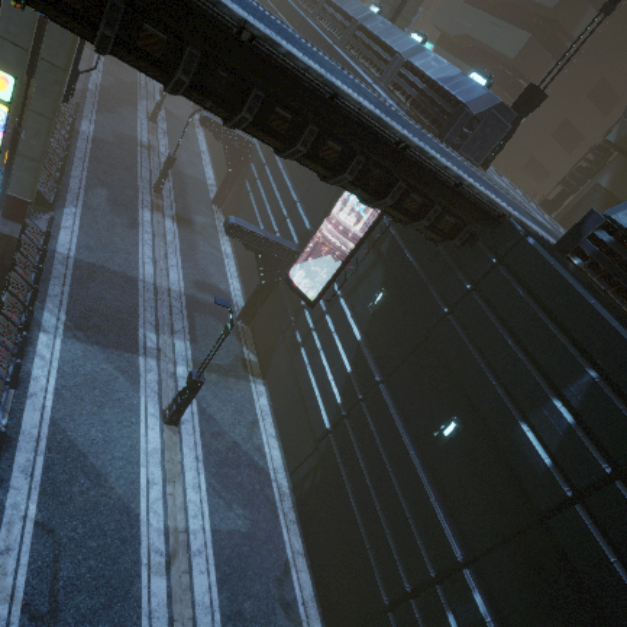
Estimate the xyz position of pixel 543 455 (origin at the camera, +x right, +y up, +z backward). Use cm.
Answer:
(513, -320, -1012)

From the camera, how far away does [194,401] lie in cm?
1789

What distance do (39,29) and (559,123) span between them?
3301cm

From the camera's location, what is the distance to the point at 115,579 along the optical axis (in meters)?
11.4

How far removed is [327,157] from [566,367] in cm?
709

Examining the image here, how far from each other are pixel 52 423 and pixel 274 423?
869cm

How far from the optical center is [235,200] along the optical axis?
31622mm

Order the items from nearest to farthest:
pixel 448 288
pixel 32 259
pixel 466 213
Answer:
pixel 466 213 → pixel 448 288 → pixel 32 259

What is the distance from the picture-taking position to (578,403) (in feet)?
32.5

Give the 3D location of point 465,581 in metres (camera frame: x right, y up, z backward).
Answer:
(3.65, -6.44, -10.49)

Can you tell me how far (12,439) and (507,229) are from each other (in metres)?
15.0

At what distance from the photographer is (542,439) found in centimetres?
1026

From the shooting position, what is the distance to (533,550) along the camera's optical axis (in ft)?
32.0

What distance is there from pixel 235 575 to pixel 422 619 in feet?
18.7

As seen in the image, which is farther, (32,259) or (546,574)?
(32,259)

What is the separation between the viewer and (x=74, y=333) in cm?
1703

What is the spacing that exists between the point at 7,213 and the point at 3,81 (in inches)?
500

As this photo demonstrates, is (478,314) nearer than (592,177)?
Yes

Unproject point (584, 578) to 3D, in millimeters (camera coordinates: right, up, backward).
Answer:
(5322, -5224, -8653)

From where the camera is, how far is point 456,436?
12.3 meters

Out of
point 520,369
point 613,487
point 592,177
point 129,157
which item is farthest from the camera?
point 129,157

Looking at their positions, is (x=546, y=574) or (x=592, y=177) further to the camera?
(x=592, y=177)

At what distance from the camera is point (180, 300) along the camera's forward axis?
879 inches
